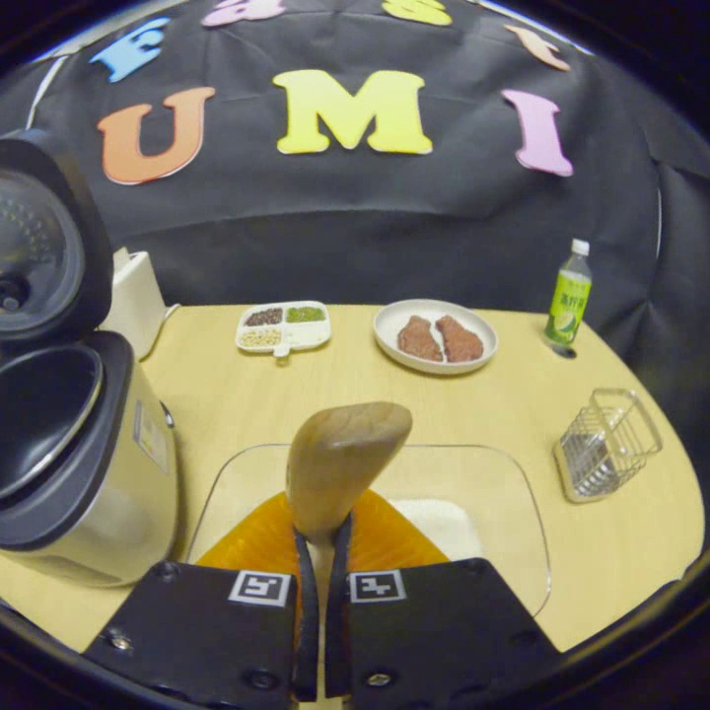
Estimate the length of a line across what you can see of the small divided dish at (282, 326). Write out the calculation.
Physical span: about 16.5 cm
Edges: (237, 332), (330, 325)
Span in the image = sqrt((330 - 237)^2 + (332 - 325)^2) = 93 px
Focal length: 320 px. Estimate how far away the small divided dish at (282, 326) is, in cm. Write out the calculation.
Depth = focal length * physical span / span in the image = 320 * 16.5 / 93 = 56.8 cm
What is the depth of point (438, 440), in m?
0.331
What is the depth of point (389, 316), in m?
0.541
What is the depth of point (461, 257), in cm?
67.9
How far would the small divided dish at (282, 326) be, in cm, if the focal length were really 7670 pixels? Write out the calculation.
Depth = focal length * physical span / span in the image = 7670 * 16.5 / 93 = 1360.8 cm
